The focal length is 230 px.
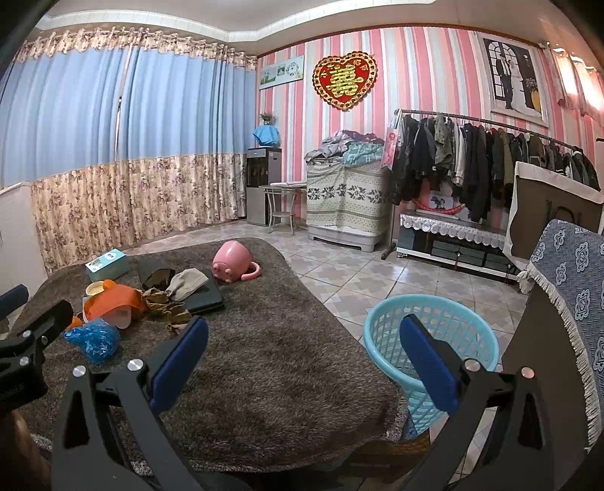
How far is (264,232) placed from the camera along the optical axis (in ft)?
8.870

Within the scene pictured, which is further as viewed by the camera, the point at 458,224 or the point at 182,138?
the point at 182,138

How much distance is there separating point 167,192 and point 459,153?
114.17 inches

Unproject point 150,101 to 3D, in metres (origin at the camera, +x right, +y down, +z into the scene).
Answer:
(-1.655, -1.591, 1.735)

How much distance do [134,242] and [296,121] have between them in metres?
2.427

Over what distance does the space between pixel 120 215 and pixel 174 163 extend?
86.0 centimetres

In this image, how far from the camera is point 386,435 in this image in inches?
7.79

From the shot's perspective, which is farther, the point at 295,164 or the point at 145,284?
the point at 295,164

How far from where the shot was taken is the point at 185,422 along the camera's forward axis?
0.549ft

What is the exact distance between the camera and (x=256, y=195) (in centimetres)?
293.0

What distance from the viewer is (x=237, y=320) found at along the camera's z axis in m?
0.360

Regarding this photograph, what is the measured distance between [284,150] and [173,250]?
103.73 inches

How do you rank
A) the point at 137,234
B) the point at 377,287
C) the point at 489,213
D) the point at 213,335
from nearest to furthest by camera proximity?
the point at 213,335 < the point at 377,287 < the point at 489,213 < the point at 137,234

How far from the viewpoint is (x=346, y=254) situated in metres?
2.058

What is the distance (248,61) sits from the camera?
100.43 inches

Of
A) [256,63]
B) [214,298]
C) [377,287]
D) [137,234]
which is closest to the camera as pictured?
[214,298]

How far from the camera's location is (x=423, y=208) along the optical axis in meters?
2.032

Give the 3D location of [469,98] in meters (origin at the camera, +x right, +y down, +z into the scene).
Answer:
(1.646, -1.481, 1.478)

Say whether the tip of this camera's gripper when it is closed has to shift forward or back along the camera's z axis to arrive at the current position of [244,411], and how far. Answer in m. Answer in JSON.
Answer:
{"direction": "forward", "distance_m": 0.070}

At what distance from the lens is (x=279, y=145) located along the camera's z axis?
287.5cm

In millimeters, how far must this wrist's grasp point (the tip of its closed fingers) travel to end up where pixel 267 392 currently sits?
170

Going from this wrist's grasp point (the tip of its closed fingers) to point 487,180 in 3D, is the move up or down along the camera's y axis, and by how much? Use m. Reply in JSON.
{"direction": "up", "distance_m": 0.546}

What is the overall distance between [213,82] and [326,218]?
2287 mm

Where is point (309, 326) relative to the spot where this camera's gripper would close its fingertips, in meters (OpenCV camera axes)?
(0.009, 0.082, 0.210)

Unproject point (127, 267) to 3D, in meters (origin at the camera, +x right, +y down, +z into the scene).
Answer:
(-0.447, 0.049, 0.466)

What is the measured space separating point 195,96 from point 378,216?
8.253 feet

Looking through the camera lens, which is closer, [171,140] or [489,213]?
[489,213]
